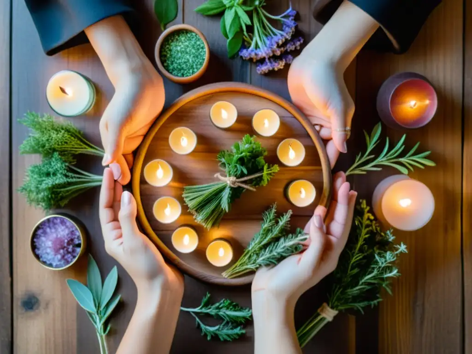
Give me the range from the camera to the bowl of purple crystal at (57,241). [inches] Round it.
28 inches
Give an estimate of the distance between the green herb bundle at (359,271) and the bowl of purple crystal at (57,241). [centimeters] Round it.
43 centimeters
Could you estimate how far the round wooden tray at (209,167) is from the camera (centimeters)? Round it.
71 centimeters
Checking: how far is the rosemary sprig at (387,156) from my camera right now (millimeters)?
738 millimeters
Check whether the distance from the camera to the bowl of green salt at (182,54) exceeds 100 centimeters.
No
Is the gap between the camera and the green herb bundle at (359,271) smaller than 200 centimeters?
Yes
